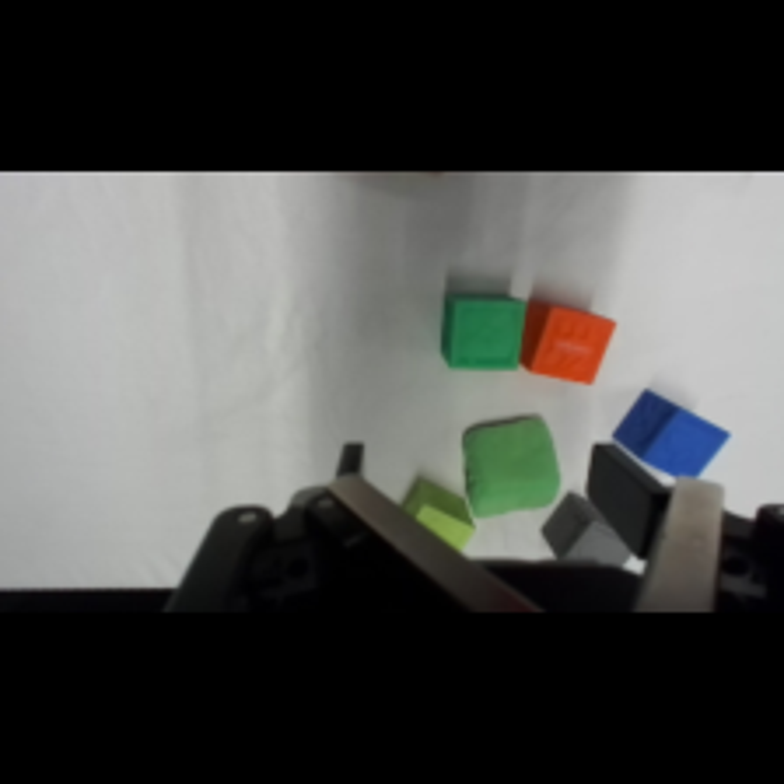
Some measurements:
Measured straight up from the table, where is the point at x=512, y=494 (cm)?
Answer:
4.9 centimetres
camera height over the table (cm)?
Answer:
37.5 centimetres
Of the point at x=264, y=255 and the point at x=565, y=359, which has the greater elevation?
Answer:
the point at x=565, y=359
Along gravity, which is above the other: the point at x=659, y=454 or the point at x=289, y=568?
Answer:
the point at x=289, y=568
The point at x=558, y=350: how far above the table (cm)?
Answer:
5.2 centimetres
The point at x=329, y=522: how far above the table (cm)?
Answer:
29.0 centimetres
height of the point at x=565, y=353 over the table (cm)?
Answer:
5.2 centimetres
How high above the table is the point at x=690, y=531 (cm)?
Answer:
30.3 centimetres
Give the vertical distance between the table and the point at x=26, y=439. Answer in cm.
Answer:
0.0 centimetres
